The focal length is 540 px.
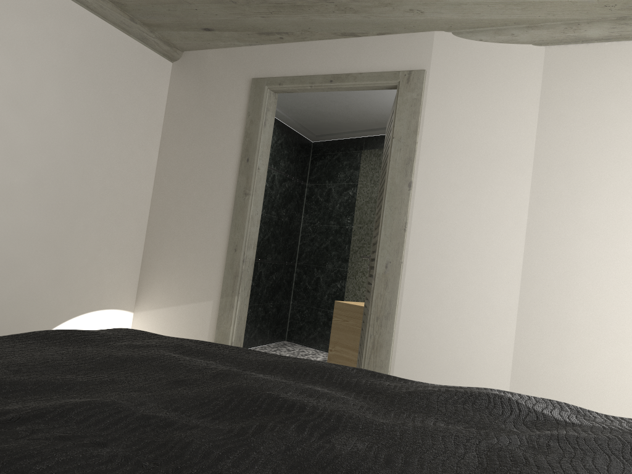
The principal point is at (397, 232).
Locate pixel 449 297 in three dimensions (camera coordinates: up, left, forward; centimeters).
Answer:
(-41, -34, 348)

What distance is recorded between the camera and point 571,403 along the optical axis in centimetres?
317

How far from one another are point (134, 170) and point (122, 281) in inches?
35.6

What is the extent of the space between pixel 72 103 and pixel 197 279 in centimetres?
153

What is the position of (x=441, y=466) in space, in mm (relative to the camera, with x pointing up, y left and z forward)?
(-436, -83, 1007)

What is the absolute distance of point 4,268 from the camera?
11.1 feet

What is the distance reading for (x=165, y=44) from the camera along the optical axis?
4442 millimetres

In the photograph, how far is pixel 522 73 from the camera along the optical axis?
3.50 metres

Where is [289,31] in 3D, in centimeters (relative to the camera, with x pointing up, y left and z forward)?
(149, 79, 397)

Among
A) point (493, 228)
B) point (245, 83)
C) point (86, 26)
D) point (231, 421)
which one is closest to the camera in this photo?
point (231, 421)

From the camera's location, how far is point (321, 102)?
579cm

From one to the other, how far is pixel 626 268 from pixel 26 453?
9.86 ft

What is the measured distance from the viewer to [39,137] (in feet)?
11.6

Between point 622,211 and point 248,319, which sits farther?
point 248,319

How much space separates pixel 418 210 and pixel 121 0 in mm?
2577

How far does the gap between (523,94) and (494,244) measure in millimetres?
993

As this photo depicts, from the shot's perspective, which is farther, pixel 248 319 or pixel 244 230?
pixel 248 319

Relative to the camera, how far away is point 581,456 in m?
1.15

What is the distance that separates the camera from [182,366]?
1.51m

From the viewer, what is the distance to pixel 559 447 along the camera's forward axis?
121 cm

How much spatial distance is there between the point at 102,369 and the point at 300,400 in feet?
1.84

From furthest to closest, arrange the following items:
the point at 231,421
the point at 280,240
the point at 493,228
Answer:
the point at 280,240 → the point at 493,228 → the point at 231,421

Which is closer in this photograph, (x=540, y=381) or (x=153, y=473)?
(x=153, y=473)
